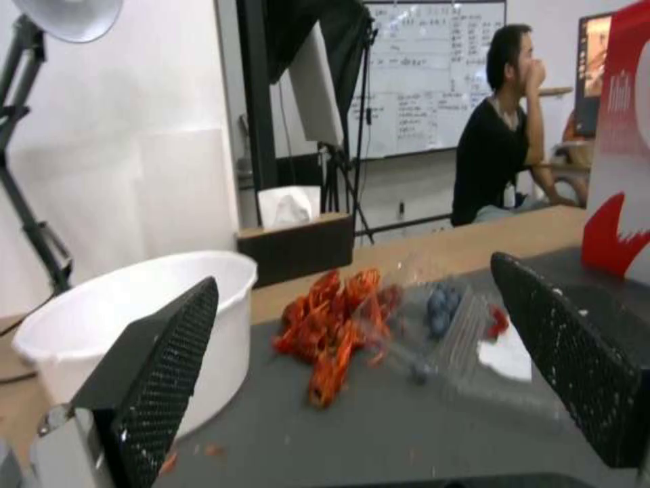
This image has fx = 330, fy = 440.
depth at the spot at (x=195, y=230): 65cm.
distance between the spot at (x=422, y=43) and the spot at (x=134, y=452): 292cm.
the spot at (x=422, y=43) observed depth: 259cm.
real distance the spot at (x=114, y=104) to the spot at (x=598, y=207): 84cm.
